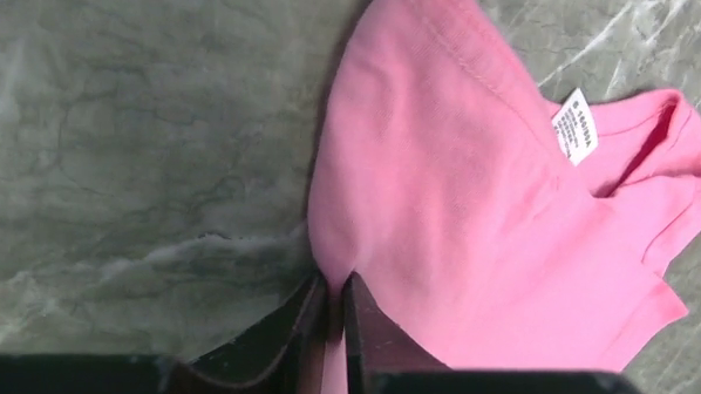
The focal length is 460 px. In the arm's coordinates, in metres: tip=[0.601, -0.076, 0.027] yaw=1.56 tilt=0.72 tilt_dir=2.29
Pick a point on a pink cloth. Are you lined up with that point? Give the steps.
Pink cloth: pixel (515, 258)
Where the gripper would land if lowered straight down: (325, 271)
Error right in the image ≈ 0.087 m
Error up in the image ≈ -0.016 m (measured in the arm's xy plane; from this camera angle, the point appears above the landing spot)
Image right, in the arm's axes = (cos(yaw), sin(yaw)) = (cos(1.56), sin(1.56)) = (0.011, 1.000)
Image up, in the arm's axes = (-sin(yaw), cos(yaw)) = (-1.000, 0.011)
Move = error right * image right + error up * image up = 0.087 * (0.011, 1.000) + (-0.016) * (-1.000, 0.011) = (0.017, 0.087) m
Target = tip + move = (0.601, -0.076) + (0.017, 0.087) = (0.618, 0.011) m
Distance to move = sqrt(0.017^2 + 0.087^2) = 0.089 m
Lined up (within 0.02 m)? 0.089 >= 0.02, so no
